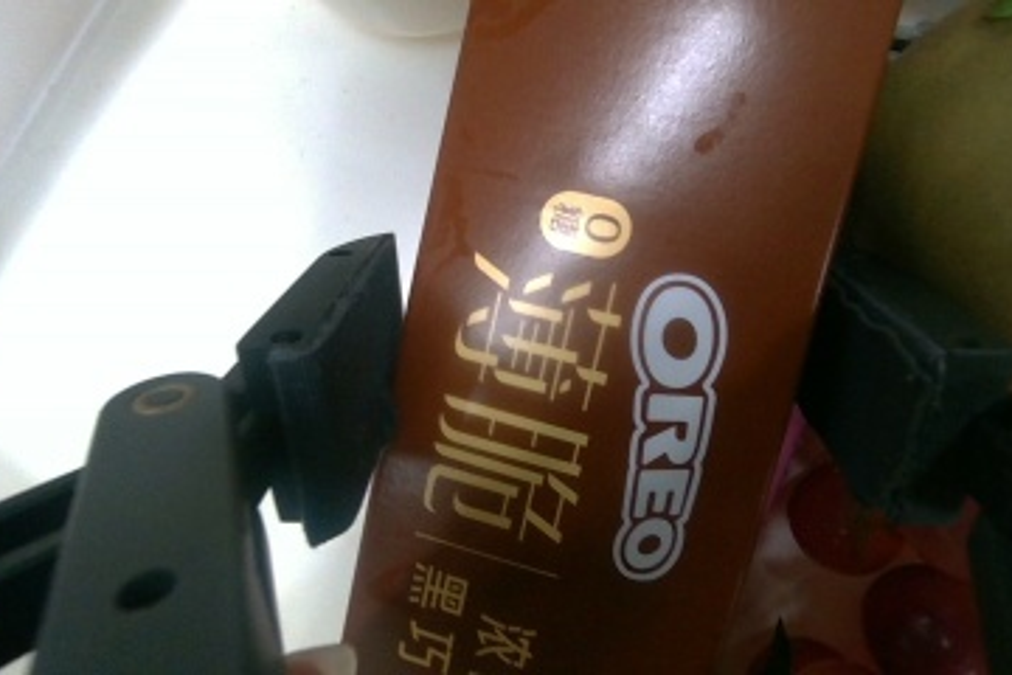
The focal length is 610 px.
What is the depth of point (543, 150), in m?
0.088
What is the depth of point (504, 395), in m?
0.092
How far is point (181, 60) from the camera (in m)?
0.138
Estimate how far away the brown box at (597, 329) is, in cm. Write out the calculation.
True size ~ 5.9 cm
Endpoints: (412, 288), (796, 374)
Size in pixels = sqrt((796 - 412)**2 + (374 - 288)**2) = 394 px
Depth = focal length * true size / size in pixels = 610 * 5.9 / 394 = 9.1 cm
